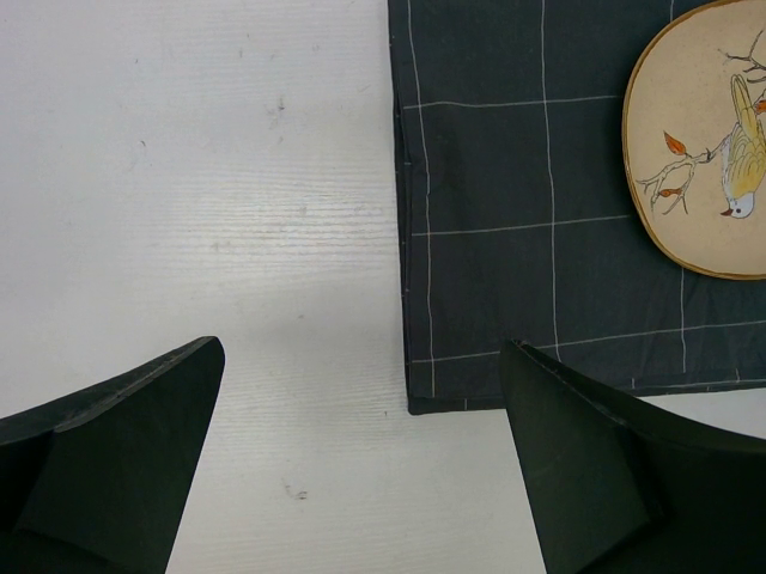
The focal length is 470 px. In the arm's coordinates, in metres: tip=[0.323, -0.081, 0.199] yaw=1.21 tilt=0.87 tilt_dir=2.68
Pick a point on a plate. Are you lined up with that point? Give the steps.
Plate: at (706, 144)
Going straight down, the gripper lands at: (339, 314)
Offset right in the image ≈ 0.266 m
Offset up in the image ≈ 0.126 m
Image right, in the arm's axes = (cos(yaw), sin(yaw)) = (cos(1.21), sin(1.21)) = (0.353, 0.936)
Image up, in the arm's axes = (-sin(yaw), cos(yaw)) = (-0.936, 0.353)
Move = offset right × image right + offset up × image up = 0.266 × (0.353, 0.936) + 0.126 × (-0.936, 0.353) = (-0.024, 0.293) m
Target = tip + move = (0.323, -0.081) + (-0.024, 0.293) = (0.299, 0.212) m
Distance to move = √((-0.024)² + 0.293²) = 0.294 m
Lined up (within 0.02 m)? 0.294 ≥ 0.02, so no
